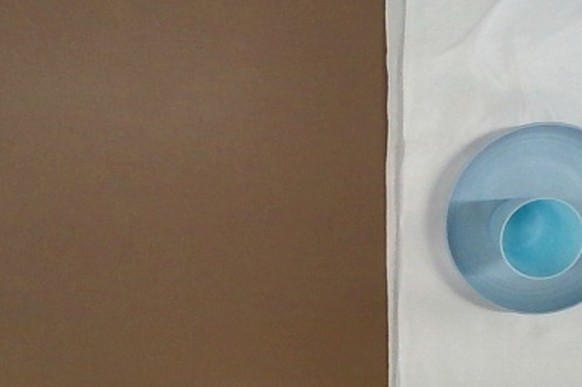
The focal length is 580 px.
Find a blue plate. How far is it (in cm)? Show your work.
Position in the image: (561, 162)
Edge pixels: (542, 124), (542, 311)
Span in the image = 311 - 124 = 187 px
Actual span: about 19.6 cm
Depth = focal length * actual span / span in the image = 580 * 19.6 / 187 = 60.8 cm
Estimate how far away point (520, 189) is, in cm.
59.8
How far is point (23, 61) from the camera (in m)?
0.597
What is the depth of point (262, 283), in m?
0.633
